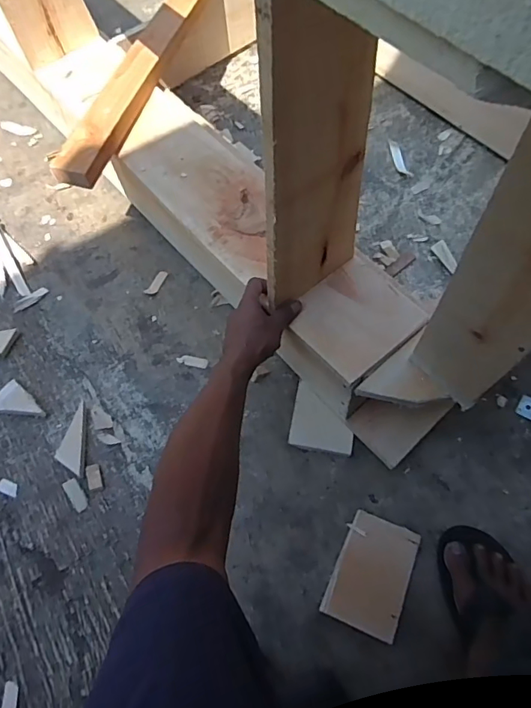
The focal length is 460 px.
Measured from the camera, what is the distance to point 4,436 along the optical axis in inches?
29.71

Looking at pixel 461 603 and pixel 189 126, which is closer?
pixel 461 603

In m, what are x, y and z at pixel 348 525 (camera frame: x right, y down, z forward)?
(0.123, 0.254, 0.687)

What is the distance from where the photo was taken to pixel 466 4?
0.607ft

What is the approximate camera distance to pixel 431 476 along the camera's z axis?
72.2 centimetres

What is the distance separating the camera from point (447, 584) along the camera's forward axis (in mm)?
649

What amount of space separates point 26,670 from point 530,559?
71.5 cm

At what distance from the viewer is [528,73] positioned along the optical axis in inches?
7.22

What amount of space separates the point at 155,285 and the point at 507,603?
74.9 centimetres

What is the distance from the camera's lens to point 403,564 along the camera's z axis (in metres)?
0.657

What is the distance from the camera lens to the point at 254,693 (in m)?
0.248

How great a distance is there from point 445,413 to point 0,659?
726mm

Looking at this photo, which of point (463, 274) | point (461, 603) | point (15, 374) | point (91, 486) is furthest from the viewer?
point (15, 374)

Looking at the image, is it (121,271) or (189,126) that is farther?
(121,271)

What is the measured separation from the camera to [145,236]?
36.43 inches

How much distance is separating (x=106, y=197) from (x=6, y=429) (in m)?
0.502

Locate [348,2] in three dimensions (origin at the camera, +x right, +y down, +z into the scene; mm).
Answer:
(42, -177, 233)

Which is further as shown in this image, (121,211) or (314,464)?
(121,211)

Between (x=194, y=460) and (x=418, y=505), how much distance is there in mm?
453

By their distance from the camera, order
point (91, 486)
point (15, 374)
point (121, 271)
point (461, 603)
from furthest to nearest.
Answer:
point (121, 271) > point (15, 374) > point (91, 486) > point (461, 603)

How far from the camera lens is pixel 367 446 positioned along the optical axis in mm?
719

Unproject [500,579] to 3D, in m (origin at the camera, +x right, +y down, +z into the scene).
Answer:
(0.322, 0.308, 0.635)

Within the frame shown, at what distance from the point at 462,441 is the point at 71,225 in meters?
0.838
